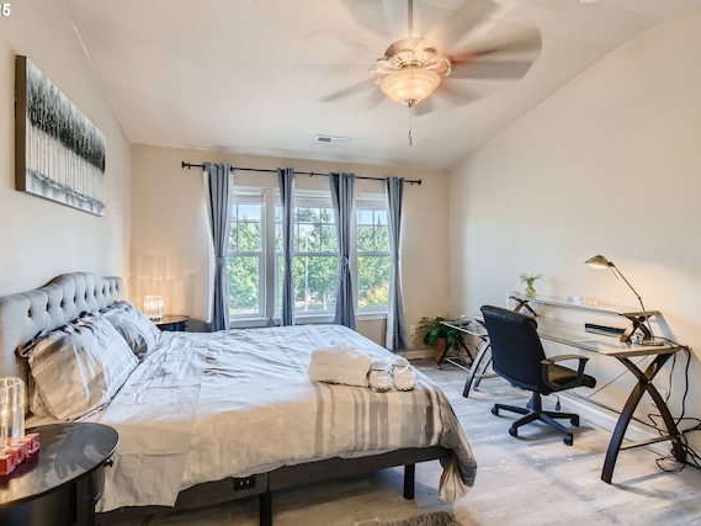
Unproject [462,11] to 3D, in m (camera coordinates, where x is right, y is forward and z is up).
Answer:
(0.71, 2.38, 1.59)

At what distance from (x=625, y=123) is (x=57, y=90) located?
3.78 meters

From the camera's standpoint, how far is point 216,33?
2.49 m

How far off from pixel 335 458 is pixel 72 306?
1694 millimetres

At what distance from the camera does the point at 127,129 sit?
11.9 feet

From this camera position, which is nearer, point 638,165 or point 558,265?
point 638,165

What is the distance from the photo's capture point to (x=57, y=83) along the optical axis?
2.12 m

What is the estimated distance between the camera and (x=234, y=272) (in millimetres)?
4311

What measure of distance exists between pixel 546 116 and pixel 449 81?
1.09 m

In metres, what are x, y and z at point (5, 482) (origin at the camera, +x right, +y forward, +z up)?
(-0.97, 1.05, -0.62)

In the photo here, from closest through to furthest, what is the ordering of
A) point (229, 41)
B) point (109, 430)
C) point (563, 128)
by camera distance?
point (109, 430) < point (229, 41) < point (563, 128)

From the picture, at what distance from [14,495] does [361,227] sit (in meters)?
4.12

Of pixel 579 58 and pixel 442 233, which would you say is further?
pixel 442 233

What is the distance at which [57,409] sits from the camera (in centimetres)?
159

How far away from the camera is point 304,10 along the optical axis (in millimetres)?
2335

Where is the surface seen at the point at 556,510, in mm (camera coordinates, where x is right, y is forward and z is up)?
(1086, 1982, -1306)

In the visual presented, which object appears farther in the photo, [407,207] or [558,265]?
[407,207]

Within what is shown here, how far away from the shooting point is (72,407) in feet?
5.27

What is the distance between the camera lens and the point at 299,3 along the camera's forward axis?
228 centimetres

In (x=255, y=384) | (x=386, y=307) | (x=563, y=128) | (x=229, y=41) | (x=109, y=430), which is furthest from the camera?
(x=386, y=307)

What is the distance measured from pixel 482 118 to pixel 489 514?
11.0 ft

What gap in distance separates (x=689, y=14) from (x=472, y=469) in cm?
314

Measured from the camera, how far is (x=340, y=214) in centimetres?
452
